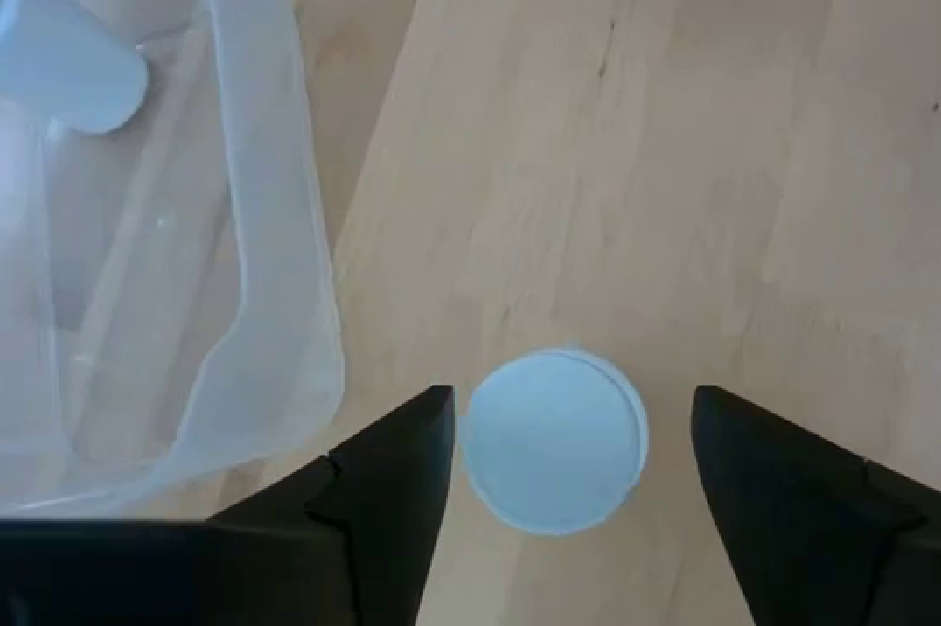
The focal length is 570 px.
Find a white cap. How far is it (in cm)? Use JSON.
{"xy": [557, 418], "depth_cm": 11.8}
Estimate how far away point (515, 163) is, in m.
0.196
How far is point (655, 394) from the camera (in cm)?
17.8
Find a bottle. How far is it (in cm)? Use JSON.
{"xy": [32, 46], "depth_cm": 18.4}
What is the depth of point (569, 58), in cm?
19.6
